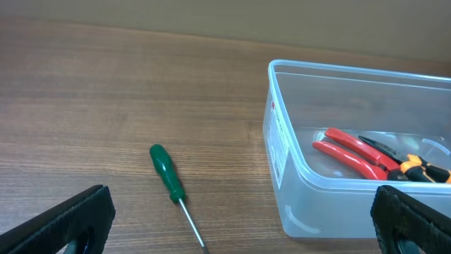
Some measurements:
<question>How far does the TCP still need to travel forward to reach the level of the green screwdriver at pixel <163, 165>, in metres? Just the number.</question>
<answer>0.155</answer>
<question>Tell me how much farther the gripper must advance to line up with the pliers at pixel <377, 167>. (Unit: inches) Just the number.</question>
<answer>7.3</answer>
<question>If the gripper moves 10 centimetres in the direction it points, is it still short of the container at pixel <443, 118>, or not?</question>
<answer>yes</answer>
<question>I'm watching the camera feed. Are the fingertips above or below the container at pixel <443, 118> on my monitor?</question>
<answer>below</answer>
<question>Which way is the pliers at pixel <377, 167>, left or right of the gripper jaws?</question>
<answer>right</answer>
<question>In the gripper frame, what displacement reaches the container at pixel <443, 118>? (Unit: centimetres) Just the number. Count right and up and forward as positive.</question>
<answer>(29.3, -13.0, 28.3)</answer>
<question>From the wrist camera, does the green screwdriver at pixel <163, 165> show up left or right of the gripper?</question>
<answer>left</answer>
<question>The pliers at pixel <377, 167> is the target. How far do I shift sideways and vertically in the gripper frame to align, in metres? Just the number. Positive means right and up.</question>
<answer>(0.155, -0.139)</answer>
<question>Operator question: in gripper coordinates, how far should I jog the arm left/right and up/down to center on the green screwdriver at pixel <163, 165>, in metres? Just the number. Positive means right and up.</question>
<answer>(-0.084, -0.113)</answer>
